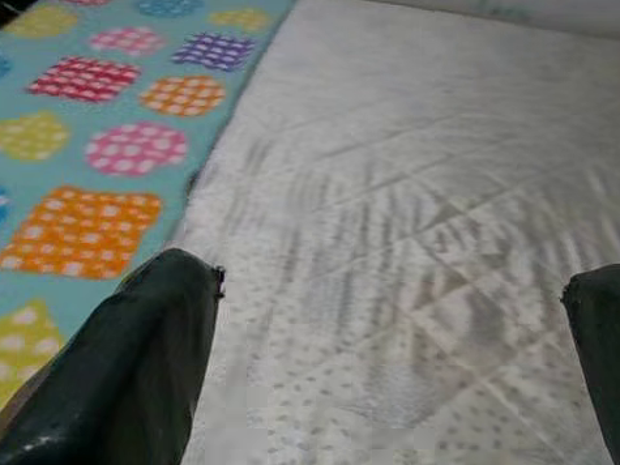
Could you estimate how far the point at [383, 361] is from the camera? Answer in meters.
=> 0.486m
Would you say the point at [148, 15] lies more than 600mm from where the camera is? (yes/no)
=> yes
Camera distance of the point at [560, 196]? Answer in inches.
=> 27.9in
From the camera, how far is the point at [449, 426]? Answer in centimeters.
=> 43.7cm
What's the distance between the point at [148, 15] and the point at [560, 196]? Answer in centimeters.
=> 81.3cm
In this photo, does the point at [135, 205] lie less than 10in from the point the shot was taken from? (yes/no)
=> no
